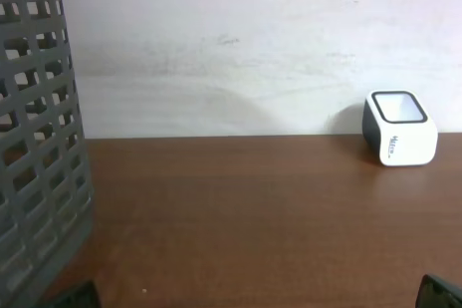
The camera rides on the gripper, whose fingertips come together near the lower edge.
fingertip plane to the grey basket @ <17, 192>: 14.9 cm
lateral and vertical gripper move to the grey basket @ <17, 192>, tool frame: Left 19.0 cm, down 4.7 cm
